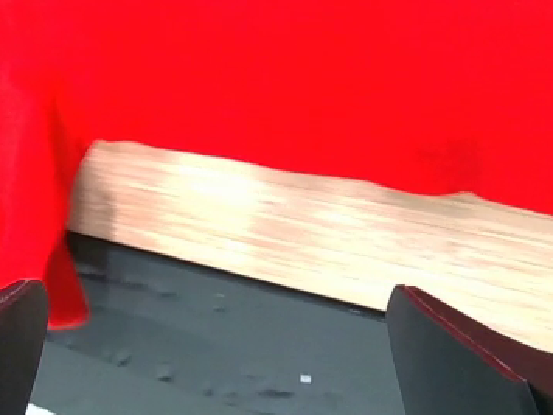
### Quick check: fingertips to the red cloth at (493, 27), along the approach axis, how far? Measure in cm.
10.3 cm

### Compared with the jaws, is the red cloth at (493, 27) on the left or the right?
right

